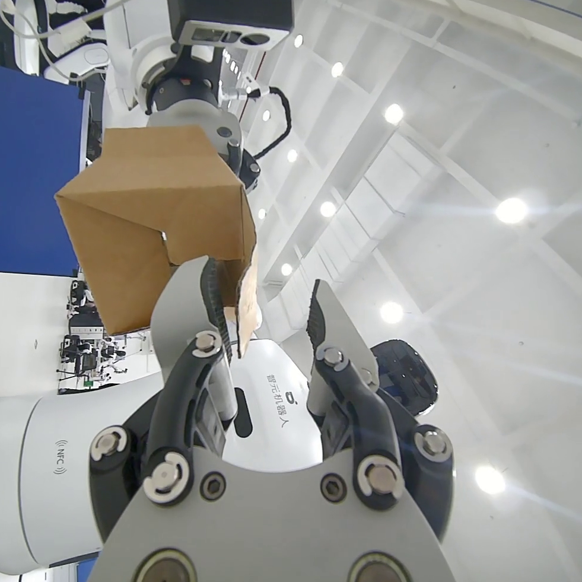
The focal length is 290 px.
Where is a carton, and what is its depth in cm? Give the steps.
Position in the image: (151, 217)
Opposite edges: (73, 246), (255, 239)
Apparent size = √((255 - 73)² + (246 - 239)²) = 182 px
Actual size ≈ 8.6 cm
Distance = focal length · actual size / apparent size = 290 · 8.6 / 182 = 13.7 cm
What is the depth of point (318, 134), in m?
5.86
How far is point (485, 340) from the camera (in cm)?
411.4
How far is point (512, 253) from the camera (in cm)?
394.6
